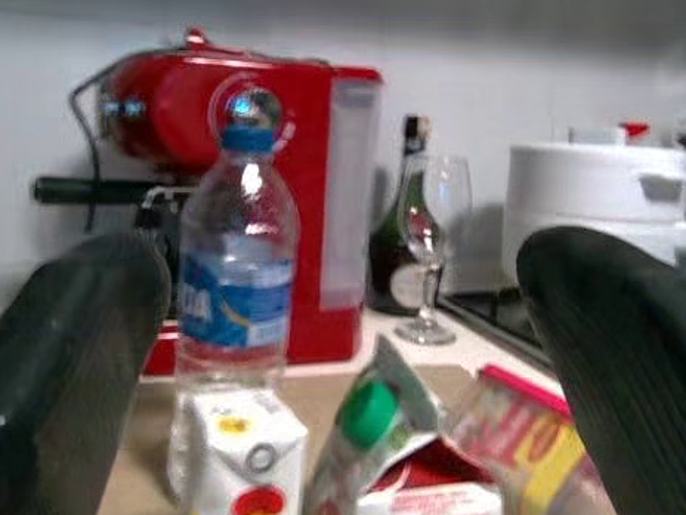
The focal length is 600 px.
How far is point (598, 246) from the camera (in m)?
0.08
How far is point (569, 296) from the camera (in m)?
0.08
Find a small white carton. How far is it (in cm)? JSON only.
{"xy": [237, 456], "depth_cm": 21.5}
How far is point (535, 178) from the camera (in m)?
0.65
